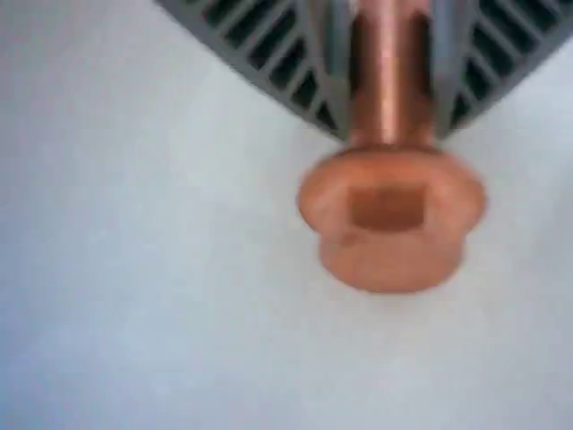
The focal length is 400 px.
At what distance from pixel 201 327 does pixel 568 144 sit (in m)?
0.141

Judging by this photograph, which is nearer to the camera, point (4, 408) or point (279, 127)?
point (279, 127)

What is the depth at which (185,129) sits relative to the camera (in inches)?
5.03

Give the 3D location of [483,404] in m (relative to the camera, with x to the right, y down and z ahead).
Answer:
(0.083, 0.079, 0.170)

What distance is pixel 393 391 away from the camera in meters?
0.169

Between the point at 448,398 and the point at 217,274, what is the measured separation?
0.361ft

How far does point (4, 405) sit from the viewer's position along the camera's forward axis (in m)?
0.182

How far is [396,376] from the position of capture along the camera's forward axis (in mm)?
166

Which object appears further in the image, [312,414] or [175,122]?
[312,414]

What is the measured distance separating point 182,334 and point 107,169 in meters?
0.070

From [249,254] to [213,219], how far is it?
1.8 centimetres

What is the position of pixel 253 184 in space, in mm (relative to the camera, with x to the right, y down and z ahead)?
(-11, -10, 135)

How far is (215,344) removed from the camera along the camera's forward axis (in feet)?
0.530

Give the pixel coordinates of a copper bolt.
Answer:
[389,219]

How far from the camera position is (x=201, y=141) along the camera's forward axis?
129 mm

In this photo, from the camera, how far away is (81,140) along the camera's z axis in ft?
0.429

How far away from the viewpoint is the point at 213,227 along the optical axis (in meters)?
0.141
